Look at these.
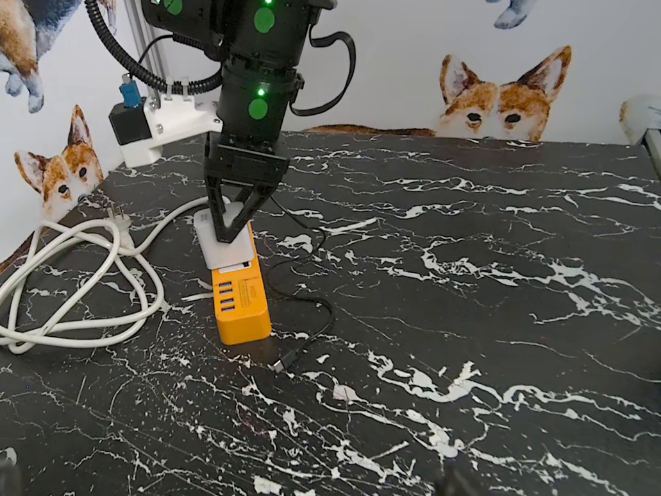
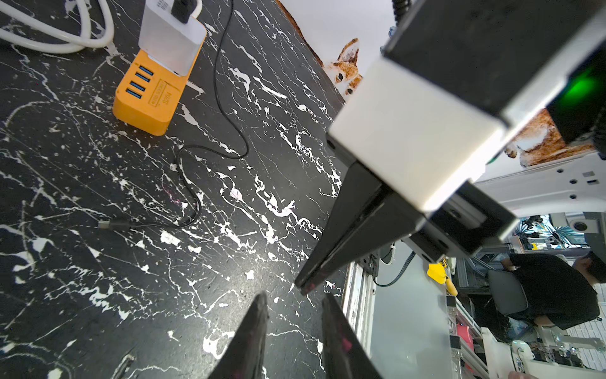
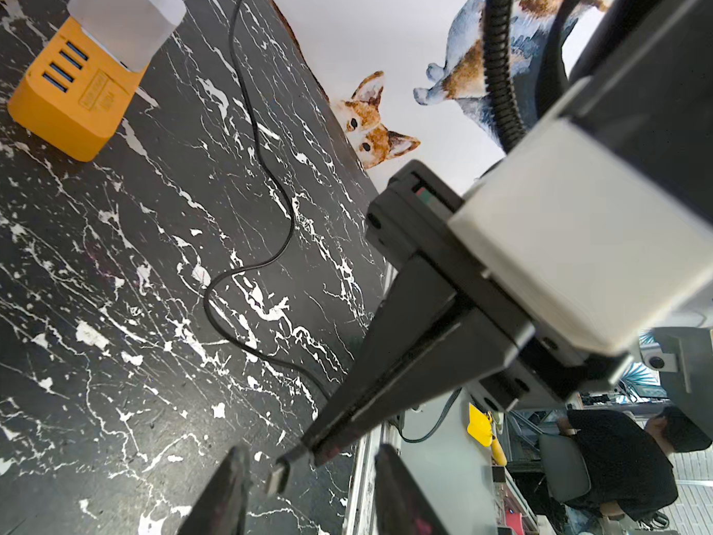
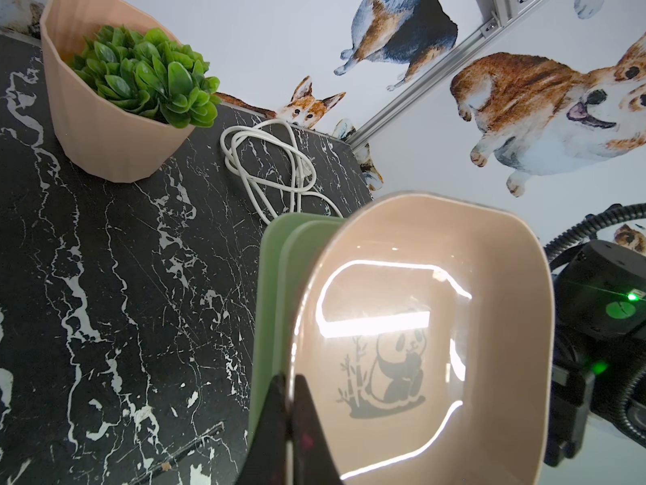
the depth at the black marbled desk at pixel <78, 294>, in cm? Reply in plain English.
I'd say 22.7 centimeters.

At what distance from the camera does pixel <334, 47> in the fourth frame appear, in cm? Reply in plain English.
53.0 centimeters, roughly.

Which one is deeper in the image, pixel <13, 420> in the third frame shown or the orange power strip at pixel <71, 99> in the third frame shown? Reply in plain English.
Looks like the orange power strip at pixel <71, 99> in the third frame shown.

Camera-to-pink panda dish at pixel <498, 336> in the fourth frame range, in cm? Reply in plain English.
The depth is 15.5 centimeters.

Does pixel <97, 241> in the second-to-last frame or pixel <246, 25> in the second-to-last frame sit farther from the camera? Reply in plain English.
Pixel <246, 25> in the second-to-last frame is further away.

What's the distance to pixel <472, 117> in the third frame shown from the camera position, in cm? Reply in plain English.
62.4 centimeters from the camera.

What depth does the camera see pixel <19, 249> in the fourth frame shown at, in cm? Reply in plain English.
That's 20.6 centimeters.

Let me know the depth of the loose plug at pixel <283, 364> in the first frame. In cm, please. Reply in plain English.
Maybe 37.5 centimeters.

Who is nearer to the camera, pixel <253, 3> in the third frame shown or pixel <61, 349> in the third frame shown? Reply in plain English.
Pixel <61, 349> in the third frame shown is in front.

